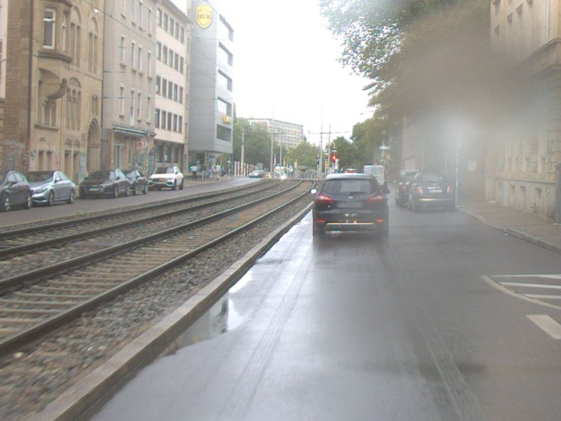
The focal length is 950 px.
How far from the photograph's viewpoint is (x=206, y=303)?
455 inches

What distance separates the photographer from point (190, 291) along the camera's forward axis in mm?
12503

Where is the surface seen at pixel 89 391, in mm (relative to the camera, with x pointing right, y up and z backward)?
(-1276, -1159, -6649)

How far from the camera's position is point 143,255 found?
17815 mm

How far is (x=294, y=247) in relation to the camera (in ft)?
63.5

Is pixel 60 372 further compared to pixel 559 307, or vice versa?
pixel 559 307

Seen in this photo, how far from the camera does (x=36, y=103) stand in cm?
5080

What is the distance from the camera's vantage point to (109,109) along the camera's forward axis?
66621 mm

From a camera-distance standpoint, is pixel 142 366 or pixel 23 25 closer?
pixel 142 366

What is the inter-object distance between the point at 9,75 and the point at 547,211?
101 ft

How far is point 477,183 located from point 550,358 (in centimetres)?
3963

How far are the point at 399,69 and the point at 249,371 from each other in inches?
1681

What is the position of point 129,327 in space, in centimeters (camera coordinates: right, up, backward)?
(-148, -110, -971)

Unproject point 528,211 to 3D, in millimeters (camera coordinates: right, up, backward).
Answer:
(8234, -37, -31187)

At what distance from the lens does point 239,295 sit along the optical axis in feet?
41.1

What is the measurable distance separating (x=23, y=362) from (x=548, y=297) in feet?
21.6

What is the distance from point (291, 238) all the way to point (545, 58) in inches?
515

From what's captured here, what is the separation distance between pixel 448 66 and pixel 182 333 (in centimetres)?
3701

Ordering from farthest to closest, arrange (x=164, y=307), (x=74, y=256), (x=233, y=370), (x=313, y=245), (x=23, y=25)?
(x=23, y=25), (x=313, y=245), (x=74, y=256), (x=164, y=307), (x=233, y=370)

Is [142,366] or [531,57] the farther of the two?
[531,57]

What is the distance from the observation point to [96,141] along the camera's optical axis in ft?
207

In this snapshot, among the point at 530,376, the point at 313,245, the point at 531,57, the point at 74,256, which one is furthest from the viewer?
the point at 531,57

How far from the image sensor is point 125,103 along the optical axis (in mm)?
69818
